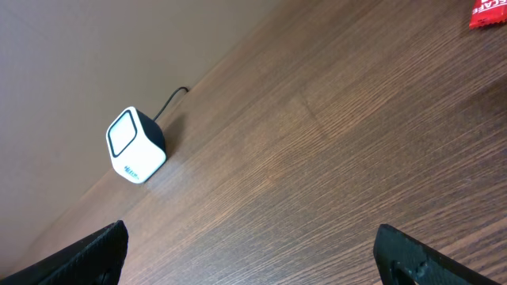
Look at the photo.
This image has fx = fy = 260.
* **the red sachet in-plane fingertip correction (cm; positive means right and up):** [+19, +8]
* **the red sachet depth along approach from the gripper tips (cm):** 16
